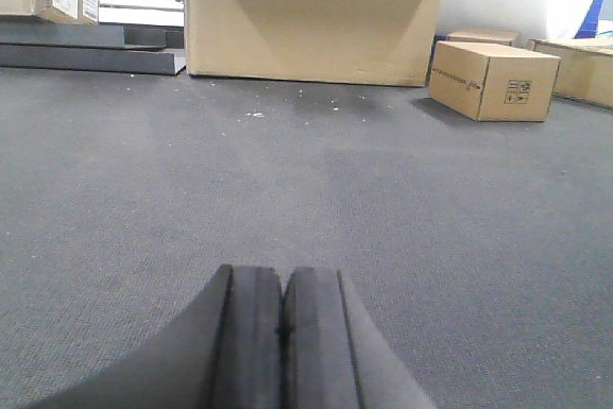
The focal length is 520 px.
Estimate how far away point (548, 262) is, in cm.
40.9
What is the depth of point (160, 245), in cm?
39.4
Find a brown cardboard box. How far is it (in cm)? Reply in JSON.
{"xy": [491, 82], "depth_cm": 75.0}
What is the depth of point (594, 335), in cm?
32.9
